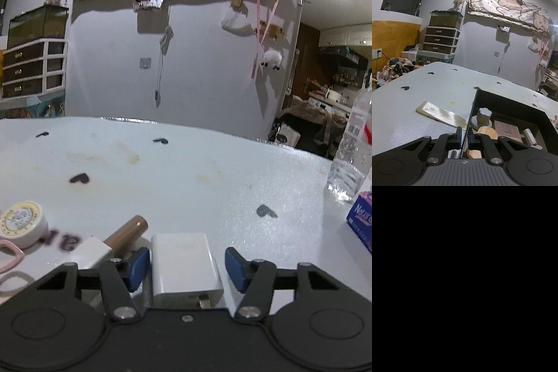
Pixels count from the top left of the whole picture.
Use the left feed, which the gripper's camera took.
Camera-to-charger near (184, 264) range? 130 millimetres
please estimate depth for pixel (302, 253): 183 millimetres
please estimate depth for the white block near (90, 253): 122 millimetres
